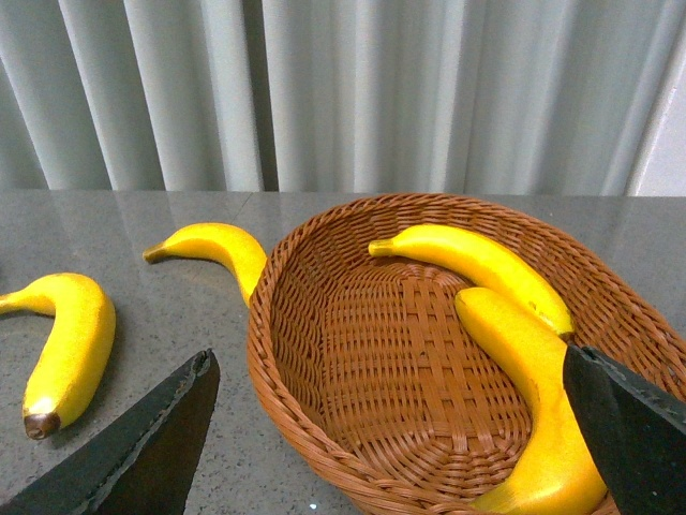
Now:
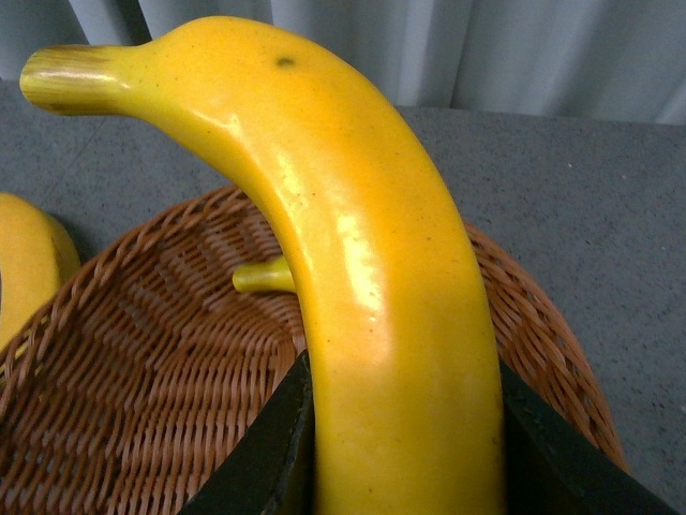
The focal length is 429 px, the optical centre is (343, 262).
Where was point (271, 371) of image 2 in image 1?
[401, 292]
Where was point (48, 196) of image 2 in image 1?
hidden
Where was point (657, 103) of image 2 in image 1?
[597, 183]
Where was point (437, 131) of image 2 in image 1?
hidden
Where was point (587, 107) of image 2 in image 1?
[554, 189]
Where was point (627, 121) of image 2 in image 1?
[582, 196]
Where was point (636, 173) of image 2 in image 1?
[595, 215]
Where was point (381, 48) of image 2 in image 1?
[417, 160]
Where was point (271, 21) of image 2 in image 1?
[350, 147]
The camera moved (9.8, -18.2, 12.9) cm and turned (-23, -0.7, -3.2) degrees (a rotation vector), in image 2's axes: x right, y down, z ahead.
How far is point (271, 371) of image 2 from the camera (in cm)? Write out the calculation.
In image 1: (401, 292)
Lens distortion: small
Corrected for the turn = (401, 292) rotated by (23, 0.7, 3.2) degrees = (413, 118)
Shift in y = 118 − 371 = -253 px
Pixels from centre = 118 − 262 = -144 px
Depth = (focal length × move down − pixels from centre × move ahead) ÷ shift = (429 × (-18.2) − (-144) × 12.9) ÷ (-253) = (-7807.8 − (-1857.6)) ÷ (-253) = -5950.2 ÷ (-253) = 23.5 cm
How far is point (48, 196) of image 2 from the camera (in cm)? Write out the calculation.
In image 1: hidden, so can't triangulate
Depth by eye ≈ 32.9 cm
